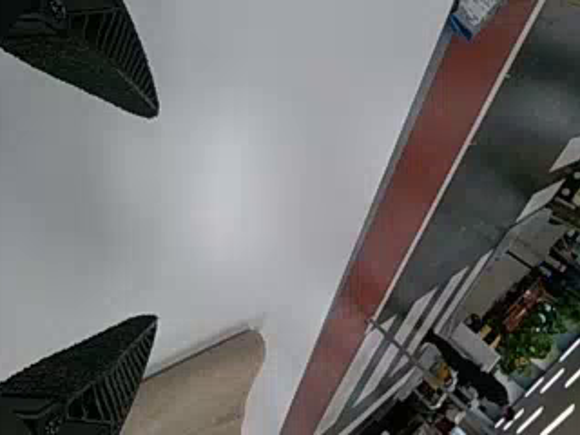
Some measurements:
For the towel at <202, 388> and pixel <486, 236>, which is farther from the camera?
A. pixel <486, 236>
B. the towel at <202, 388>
A.
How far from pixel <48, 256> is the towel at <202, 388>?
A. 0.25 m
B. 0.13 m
A.
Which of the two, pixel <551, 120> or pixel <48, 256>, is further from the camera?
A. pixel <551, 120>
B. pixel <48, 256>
A.
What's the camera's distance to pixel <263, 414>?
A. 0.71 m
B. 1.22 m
A.
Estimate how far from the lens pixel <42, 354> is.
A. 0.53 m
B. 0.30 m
B.
